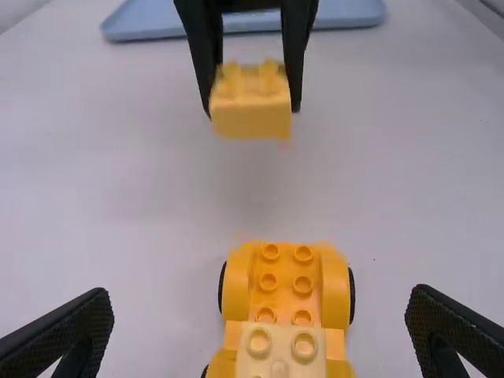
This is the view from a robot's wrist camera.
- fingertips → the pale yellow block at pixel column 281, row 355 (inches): 1.1
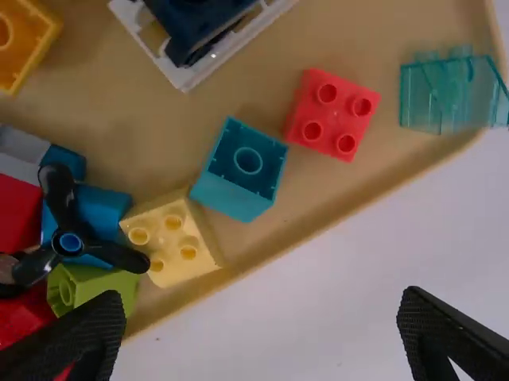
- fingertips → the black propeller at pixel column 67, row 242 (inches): 3.7
